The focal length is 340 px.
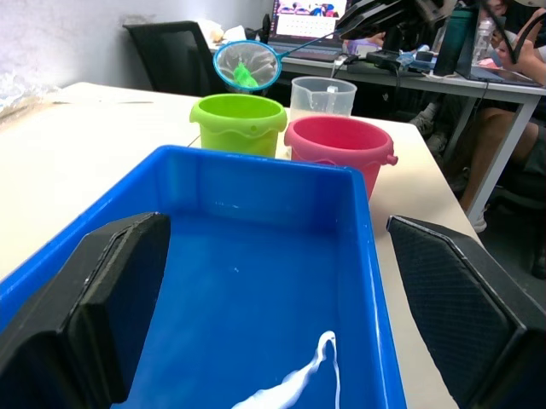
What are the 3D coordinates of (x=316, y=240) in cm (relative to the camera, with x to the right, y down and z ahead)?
(4.4, 3.7, 32.4)

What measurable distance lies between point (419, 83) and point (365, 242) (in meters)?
1.155

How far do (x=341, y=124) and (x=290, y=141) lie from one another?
0.307 feet

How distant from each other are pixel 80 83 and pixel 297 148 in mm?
739

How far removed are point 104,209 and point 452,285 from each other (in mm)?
235

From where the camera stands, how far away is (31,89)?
67.2 cm

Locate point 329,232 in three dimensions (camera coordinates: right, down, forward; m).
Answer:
(0.057, 0.029, 0.324)

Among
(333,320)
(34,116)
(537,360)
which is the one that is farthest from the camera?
(34,116)

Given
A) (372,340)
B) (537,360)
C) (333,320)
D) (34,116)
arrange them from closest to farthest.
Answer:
(537,360) < (372,340) < (333,320) < (34,116)

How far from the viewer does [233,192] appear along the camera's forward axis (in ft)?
1.078

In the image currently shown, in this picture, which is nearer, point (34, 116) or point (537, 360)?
point (537, 360)

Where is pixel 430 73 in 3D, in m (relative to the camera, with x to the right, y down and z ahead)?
(0.589, -0.473, 1.214)

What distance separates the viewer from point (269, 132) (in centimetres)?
37.9

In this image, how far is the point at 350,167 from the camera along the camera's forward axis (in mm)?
311

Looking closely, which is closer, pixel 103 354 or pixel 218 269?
pixel 103 354

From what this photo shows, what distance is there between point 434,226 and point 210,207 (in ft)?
0.914

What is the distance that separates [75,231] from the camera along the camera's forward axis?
8.46 inches

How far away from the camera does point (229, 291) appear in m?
0.269

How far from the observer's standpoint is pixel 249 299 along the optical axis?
26.4cm

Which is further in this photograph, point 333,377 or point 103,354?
point 333,377

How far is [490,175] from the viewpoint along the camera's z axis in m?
1.313

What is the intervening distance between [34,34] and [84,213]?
699mm

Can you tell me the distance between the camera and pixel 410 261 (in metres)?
0.085
